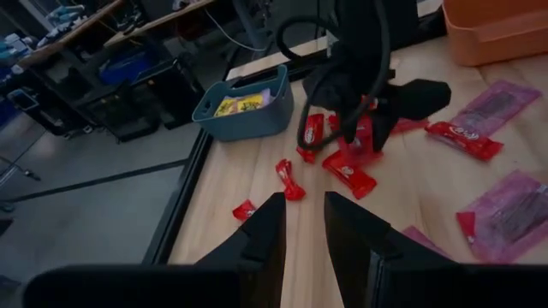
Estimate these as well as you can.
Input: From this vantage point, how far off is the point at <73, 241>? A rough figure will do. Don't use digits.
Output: two hundred seven centimetres
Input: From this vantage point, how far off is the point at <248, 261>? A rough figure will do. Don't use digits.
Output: six centimetres
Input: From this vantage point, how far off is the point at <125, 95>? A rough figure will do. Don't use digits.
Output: two hundred fifty-three centimetres
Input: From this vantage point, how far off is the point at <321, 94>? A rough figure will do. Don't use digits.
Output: thirty centimetres
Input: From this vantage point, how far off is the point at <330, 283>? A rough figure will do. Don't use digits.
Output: thirty-three centimetres
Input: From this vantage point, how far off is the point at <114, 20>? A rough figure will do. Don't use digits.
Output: three hundred sixteen centimetres
